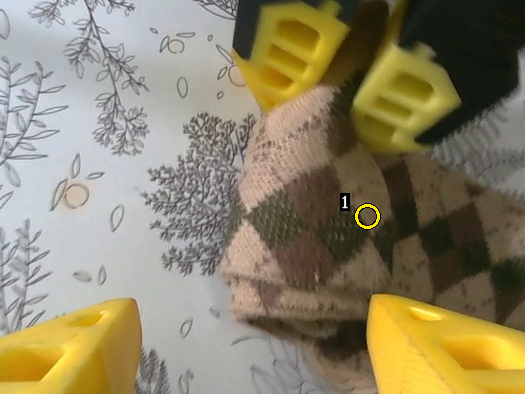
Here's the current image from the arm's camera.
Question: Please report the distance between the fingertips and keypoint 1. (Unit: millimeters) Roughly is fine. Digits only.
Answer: 41

